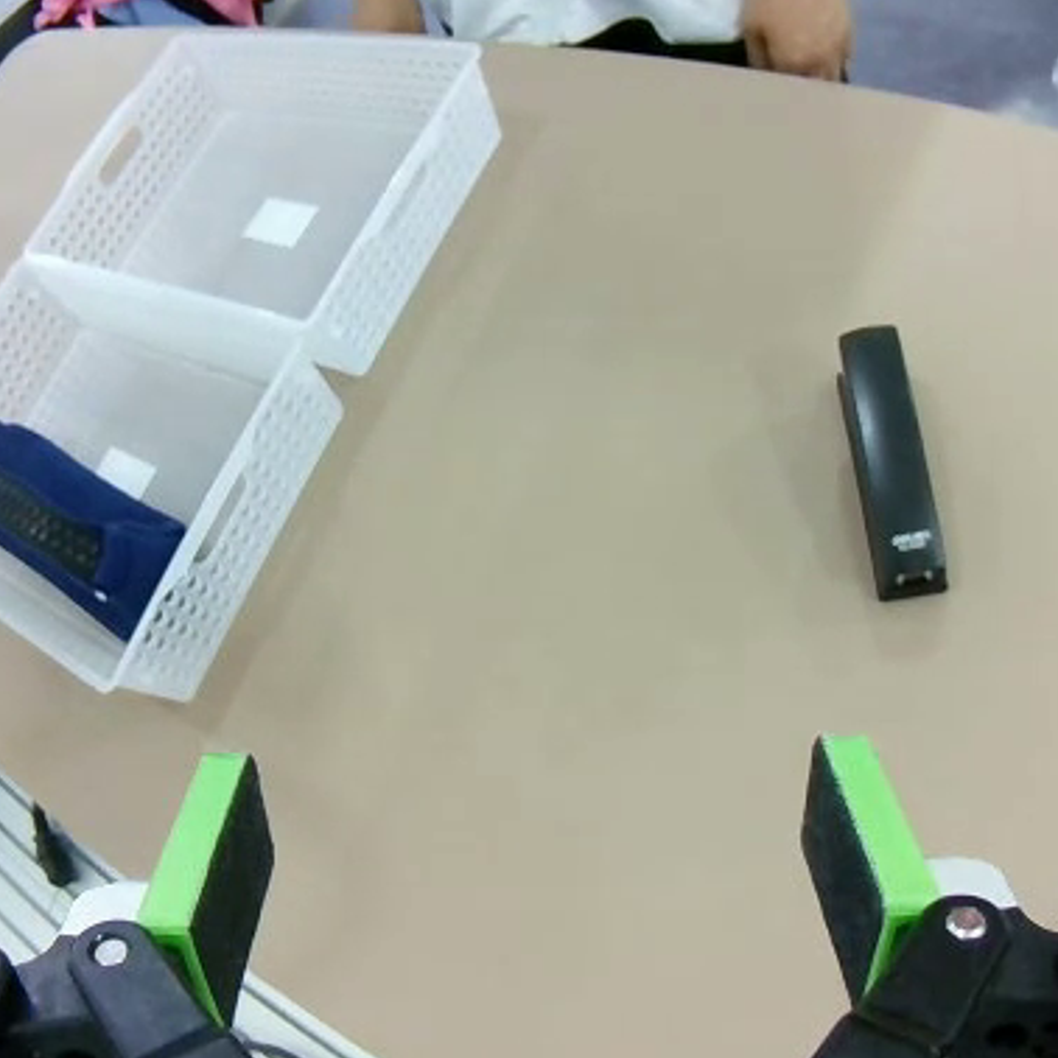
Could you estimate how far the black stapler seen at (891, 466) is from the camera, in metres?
0.420 metres
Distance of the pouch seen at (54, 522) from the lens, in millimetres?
510 millimetres
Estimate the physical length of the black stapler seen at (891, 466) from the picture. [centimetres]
11.9 centimetres
